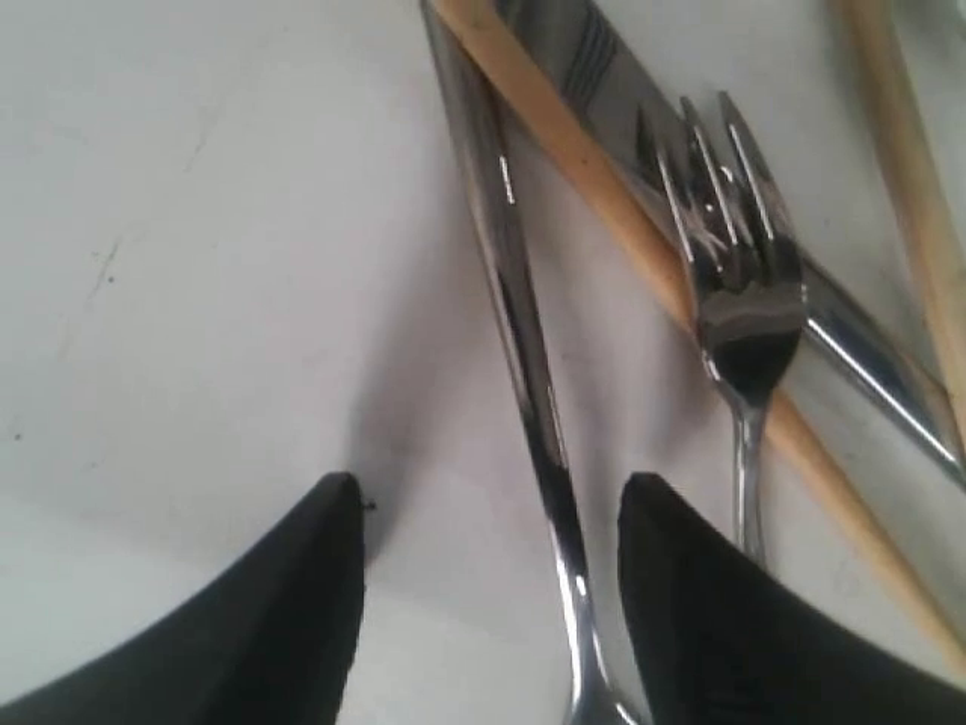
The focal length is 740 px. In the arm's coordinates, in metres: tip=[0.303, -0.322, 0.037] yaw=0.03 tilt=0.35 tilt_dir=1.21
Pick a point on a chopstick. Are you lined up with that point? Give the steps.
Chopstick: pixel (907, 162)
Where the gripper would land: (484, 513)
Offset right in the picture ~ 0.072 m
Offset up in the picture ~ 0.061 m
Picture right, in the arm's axes = (cos(yaw), sin(yaw)) = (cos(0.03), sin(0.03)) = (1.000, 0.030)
Picture up, in the arm's axes = (-sin(yaw), cos(yaw)) = (-0.030, 1.000)
Move = offset right * picture right + offset up * picture up = 0.072 * (1.000, 0.030) + 0.061 * (-0.030, 1.000) = (0.070, 0.063) m
New position = tip + move = (0.303, -0.322) + (0.070, 0.063) = (0.373, -0.259) m
Length of the move = sqrt(0.070**2 + 0.063**2) = 0.094 m
Lined up (within 0.02 m)? 0.094 >= 0.02, so no
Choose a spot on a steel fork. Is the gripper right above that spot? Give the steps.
Steel fork: pixel (743, 263)
Where the gripper would land: (484, 513)
Offset right in the picture ~ 0.040 m
Offset up in the picture ~ 0.043 m
Picture right, in the arm's axes = (cos(yaw), sin(yaw)) = (cos(0.03), sin(0.03)) = (1.000, 0.030)
Picture up, in the arm's axes = (-sin(yaw), cos(yaw)) = (-0.030, 1.000)
Move = offset right * picture right + offset up * picture up = 0.040 * (1.000, 0.030) + 0.043 * (-0.030, 1.000) = (0.039, 0.044) m
New position = tip + move = (0.303, -0.322) + (0.039, 0.044) = (0.342, -0.278) m
Length of the move = sqrt(0.039**2 + 0.044**2) = 0.059 m
Lined up (within 0.02 m)? 0.059 >= 0.02, so no
